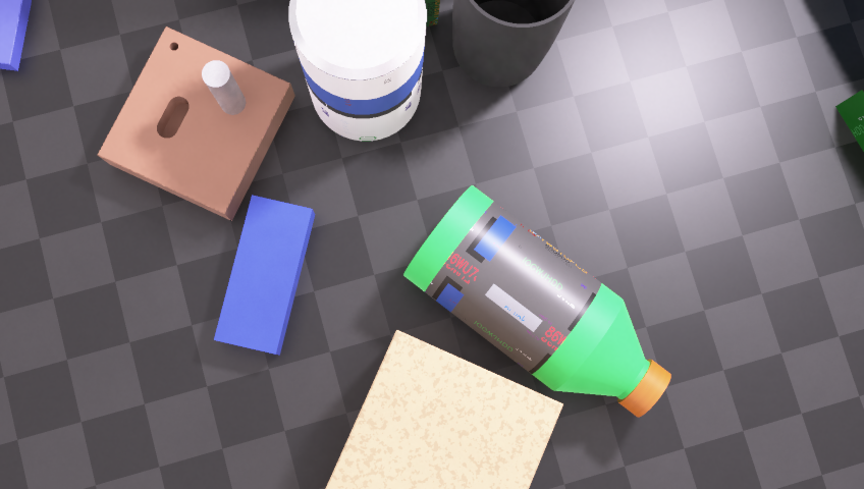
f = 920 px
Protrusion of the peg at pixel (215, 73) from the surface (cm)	5
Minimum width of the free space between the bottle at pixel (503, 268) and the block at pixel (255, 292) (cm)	6
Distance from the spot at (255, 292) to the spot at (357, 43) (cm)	16
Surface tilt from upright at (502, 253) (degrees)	78
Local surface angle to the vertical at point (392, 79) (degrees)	0
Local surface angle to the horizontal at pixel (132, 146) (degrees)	0
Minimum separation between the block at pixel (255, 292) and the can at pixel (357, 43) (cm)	5
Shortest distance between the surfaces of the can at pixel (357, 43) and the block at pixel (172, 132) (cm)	1
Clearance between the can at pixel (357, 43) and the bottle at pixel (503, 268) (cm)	6
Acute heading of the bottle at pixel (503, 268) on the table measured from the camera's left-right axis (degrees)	38
